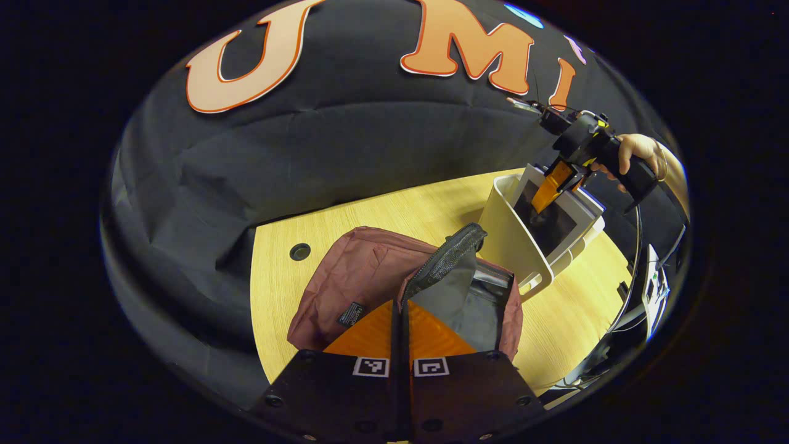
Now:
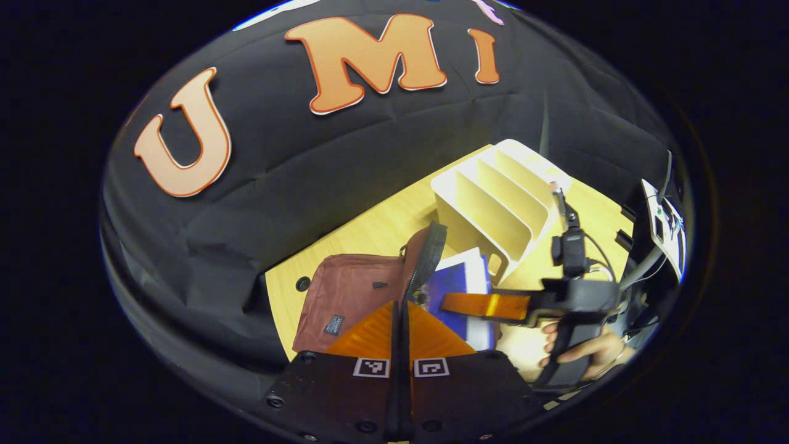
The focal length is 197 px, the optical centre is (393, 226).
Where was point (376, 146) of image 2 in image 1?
[440, 126]
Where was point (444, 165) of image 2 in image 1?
[485, 171]
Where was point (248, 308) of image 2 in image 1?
[223, 264]
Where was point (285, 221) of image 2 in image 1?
[306, 174]
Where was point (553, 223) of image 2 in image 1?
[573, 257]
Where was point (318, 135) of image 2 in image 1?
[391, 90]
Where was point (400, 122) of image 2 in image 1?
[472, 113]
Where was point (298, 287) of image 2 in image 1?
[292, 255]
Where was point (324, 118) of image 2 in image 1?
[408, 76]
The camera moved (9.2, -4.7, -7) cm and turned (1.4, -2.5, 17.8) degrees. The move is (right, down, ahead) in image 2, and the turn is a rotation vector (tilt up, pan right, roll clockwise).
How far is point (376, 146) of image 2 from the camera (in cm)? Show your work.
Same point in image 1: (440, 126)
Lens distortion: too large to triangulate
Depth ≈ 49.7 cm
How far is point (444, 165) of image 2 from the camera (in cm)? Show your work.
Same point in image 1: (485, 171)
Lens distortion: too large to triangulate
Depth ≈ 71.9 cm
